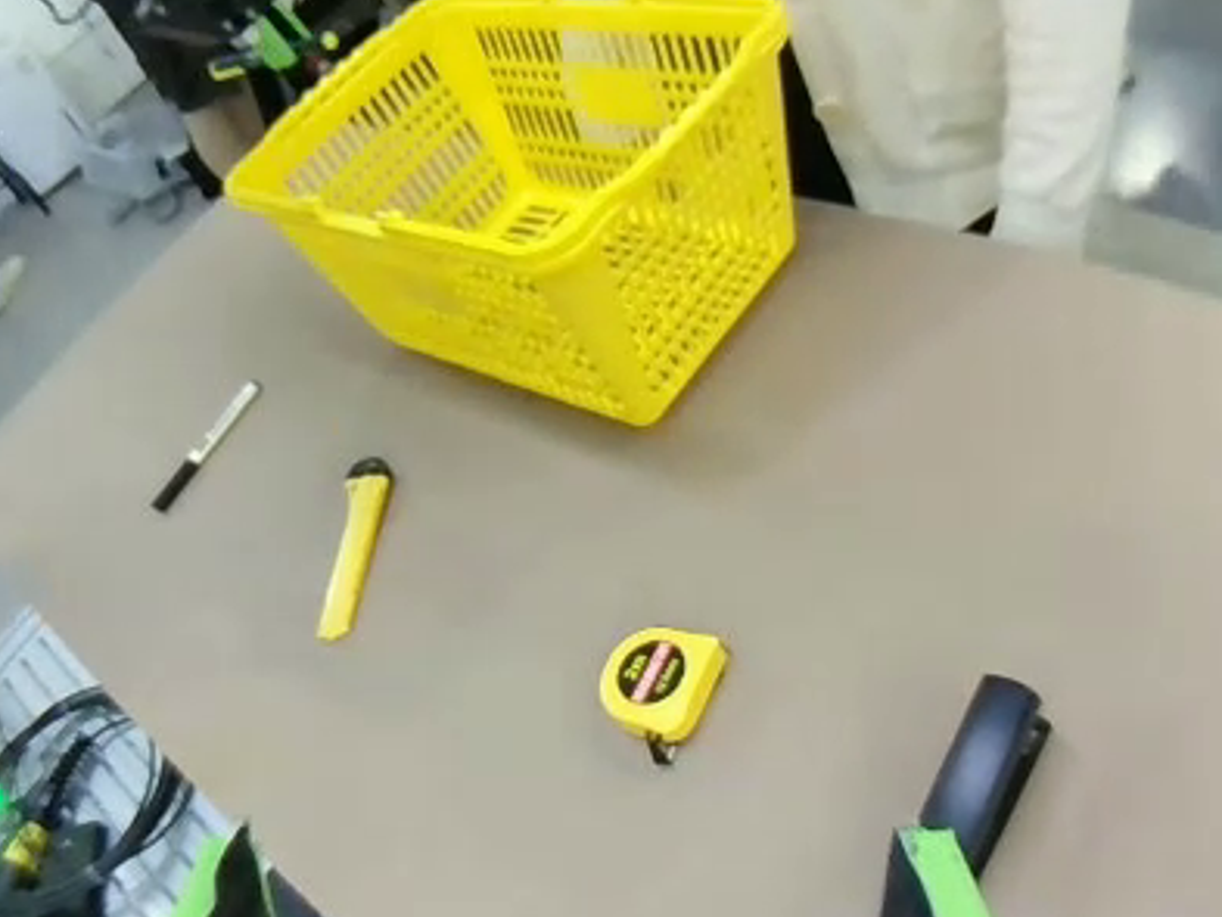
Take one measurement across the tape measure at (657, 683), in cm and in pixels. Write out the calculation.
True size ≈ 5.8 cm
Endpoints: (634, 735), (680, 633)
Size in the image = √((680 - 634)² + (735 - 633)²) = 112 px
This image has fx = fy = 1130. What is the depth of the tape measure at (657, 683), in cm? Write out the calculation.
Depth = focal length · true size / size in the image = 1130 · 5.8 / 112 = 58.5 cm
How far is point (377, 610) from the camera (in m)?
0.780
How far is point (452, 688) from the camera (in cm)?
71.1
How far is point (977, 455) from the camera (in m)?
0.611
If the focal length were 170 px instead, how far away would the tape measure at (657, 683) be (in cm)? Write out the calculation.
Depth = focal length · true size / size in the image = 170 · 5.8 / 112 = 8.8 cm
